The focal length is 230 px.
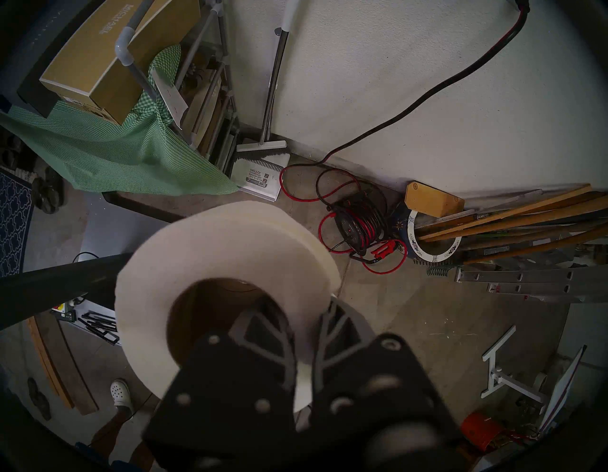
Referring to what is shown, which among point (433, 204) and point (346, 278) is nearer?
point (433, 204)

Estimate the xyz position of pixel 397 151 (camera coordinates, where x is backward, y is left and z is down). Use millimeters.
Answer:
(-913, -395, -323)

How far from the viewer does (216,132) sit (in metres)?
0.756

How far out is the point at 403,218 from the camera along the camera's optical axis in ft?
3.759

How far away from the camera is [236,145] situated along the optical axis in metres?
1.127

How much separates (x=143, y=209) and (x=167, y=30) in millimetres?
1061

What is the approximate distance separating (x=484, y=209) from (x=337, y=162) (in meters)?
0.750

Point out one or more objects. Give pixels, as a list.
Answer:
- paper roll (227, 251)
- cord reel (361, 228)

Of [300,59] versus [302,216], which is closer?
[300,59]

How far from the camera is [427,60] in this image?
0.442 meters

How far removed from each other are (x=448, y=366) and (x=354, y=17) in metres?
2.092

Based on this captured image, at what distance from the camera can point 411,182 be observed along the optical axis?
1098 millimetres

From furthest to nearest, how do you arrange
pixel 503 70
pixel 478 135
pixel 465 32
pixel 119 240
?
pixel 119 240 → pixel 478 135 → pixel 503 70 → pixel 465 32

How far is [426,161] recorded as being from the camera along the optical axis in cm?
91.2

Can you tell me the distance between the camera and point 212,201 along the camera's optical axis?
4.013 ft

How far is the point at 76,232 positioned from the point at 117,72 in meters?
1.287

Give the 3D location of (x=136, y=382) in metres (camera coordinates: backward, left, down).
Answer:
(-1.137, 0.958, 0.888)

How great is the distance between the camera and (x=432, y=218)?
116.5 cm
